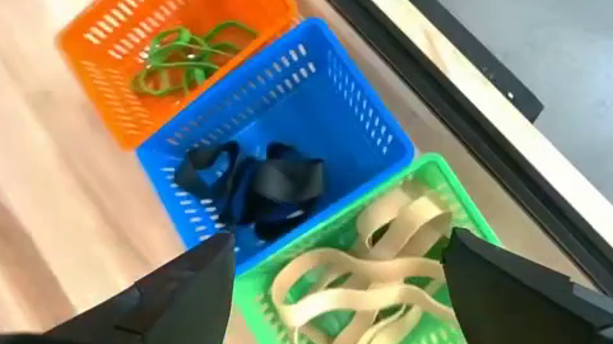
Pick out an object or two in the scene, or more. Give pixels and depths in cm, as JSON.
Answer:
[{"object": "green basket", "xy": [380, 286], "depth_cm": 26.5}, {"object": "orange basket", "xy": [176, 26], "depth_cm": 34.7}, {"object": "blue basket", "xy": [277, 150], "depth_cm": 30.6}]

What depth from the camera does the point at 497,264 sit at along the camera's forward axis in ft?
0.27

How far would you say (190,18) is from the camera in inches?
13.59

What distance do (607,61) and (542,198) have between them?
107.2 centimetres

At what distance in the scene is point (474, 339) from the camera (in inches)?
3.53

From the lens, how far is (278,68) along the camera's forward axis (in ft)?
0.95

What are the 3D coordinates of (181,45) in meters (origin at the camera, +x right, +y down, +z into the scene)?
(-0.097, -0.099, 0.324)

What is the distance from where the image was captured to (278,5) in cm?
28.8

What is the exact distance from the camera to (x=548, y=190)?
26.7 cm

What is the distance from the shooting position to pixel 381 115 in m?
0.25

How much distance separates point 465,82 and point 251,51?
152mm

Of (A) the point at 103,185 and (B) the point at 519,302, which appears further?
(A) the point at 103,185

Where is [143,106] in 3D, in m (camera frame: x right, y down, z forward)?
(-0.133, -0.054, 0.339)

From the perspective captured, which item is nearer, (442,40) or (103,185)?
(442,40)

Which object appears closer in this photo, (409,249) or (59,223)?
(409,249)

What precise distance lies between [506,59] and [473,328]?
1210mm

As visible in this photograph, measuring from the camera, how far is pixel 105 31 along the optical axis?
1.055 ft

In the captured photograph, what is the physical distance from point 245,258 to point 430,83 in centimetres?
18.2
